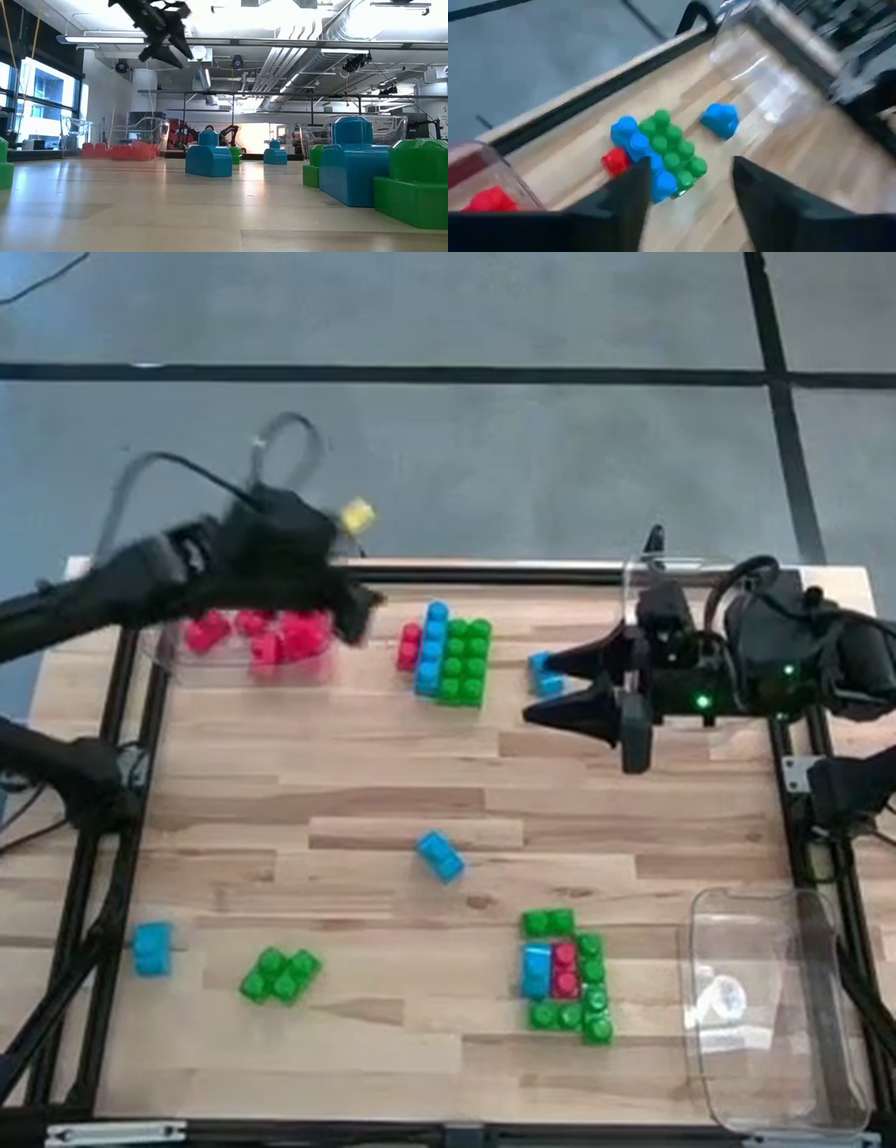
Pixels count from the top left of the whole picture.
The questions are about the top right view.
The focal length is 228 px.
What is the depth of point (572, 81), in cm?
133.5
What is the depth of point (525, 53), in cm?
132.3
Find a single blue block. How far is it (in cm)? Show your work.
Position in the image: (720, 120)
Opposite edges: (708, 107), (736, 128)
Size in the image = sqrt((736 - 708)^2 + (128 - 107)^2) = 35 px
True size ≈ 6.2 cm
Depth = focal length * true size / size in the image = 228 * 6.2 / 35 = 40.4 cm
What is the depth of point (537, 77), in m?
1.28
